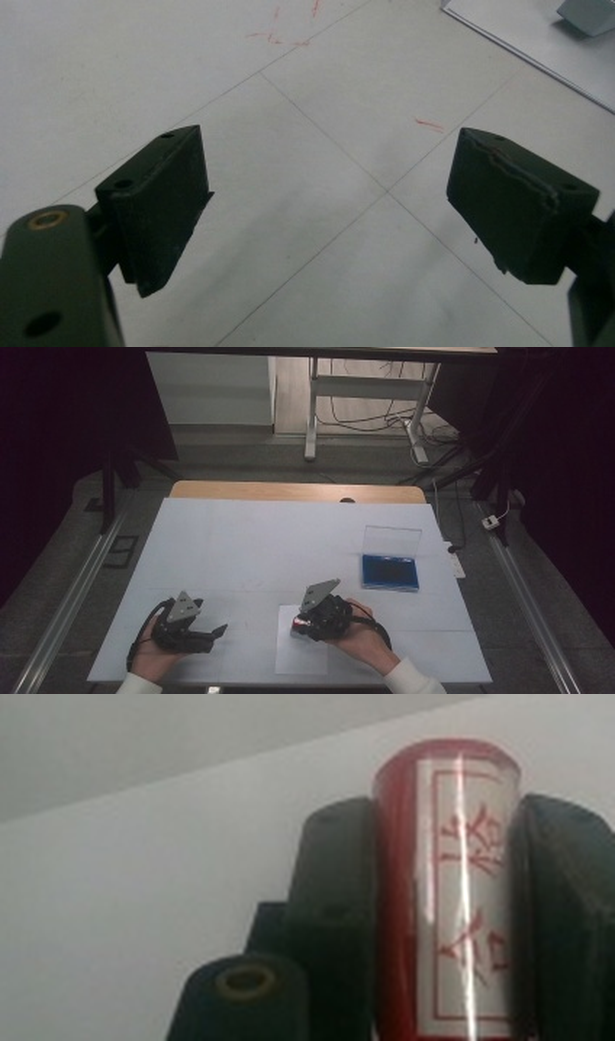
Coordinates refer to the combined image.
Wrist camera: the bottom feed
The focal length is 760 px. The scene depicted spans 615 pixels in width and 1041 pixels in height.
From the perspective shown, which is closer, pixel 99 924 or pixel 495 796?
pixel 495 796

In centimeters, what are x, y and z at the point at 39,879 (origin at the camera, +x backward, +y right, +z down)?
(-15.6, -5.2, 0.2)

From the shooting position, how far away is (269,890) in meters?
0.150

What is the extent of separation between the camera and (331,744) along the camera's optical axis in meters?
0.158

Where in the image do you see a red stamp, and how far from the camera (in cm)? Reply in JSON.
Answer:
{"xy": [449, 907], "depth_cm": 9.2}

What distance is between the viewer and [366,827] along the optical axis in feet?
0.329

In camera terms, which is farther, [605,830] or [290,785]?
[290,785]

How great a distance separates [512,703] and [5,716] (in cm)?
10.9

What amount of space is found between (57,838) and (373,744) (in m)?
0.067

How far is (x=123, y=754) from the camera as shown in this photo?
0.534 feet

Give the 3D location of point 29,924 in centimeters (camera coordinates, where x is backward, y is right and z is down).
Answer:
(-15.3, -5.3, 1.1)

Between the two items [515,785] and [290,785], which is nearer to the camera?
[515,785]

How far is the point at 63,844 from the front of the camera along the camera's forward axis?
0.157 metres

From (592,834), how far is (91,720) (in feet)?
0.377

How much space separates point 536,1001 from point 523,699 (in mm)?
88

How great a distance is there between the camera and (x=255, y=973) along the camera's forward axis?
73 mm

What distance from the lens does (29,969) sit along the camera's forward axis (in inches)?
5.93

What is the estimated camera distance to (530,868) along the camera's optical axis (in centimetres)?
9.4
